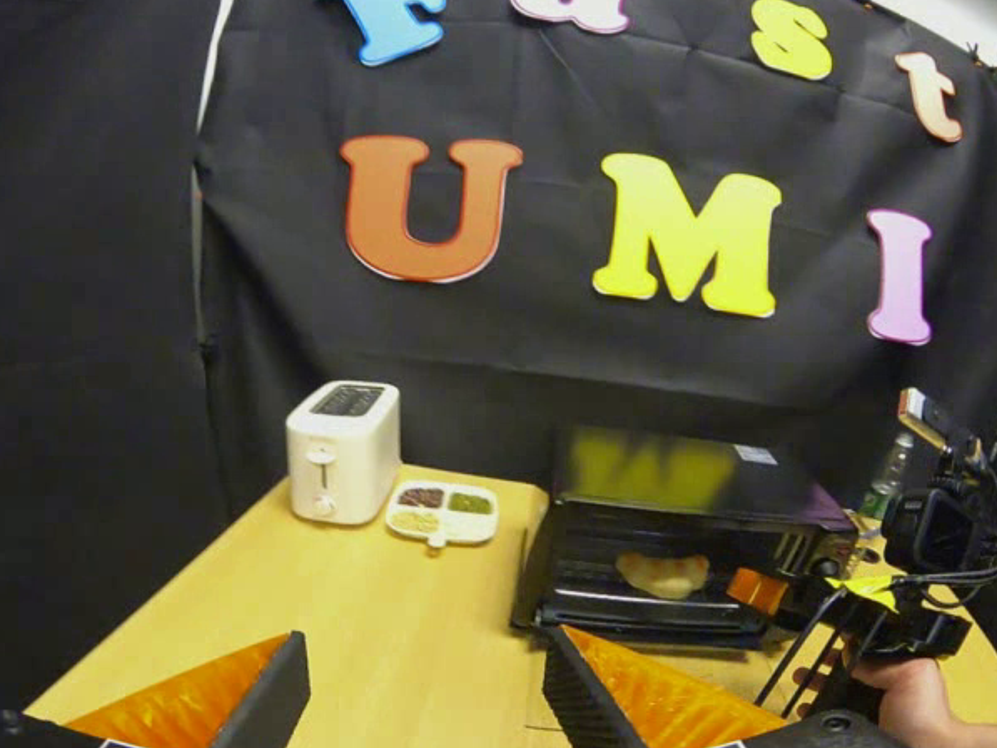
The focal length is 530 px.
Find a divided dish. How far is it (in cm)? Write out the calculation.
Position in the image: (445, 511)
Edge pixels: (385, 509), (498, 521)
Size in pixels = sqrt((498 - 385)^2 + (521 - 509)^2) = 114 px
True size ≈ 16.5 cm
Distance from the camera = focal length * true size / size in pixels = 530 * 16.5 / 114 = 76.7 cm
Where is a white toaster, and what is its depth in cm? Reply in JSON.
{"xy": [343, 449], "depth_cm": 67.0}
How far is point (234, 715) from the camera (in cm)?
9.1
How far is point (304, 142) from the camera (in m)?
0.85
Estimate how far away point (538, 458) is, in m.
0.98
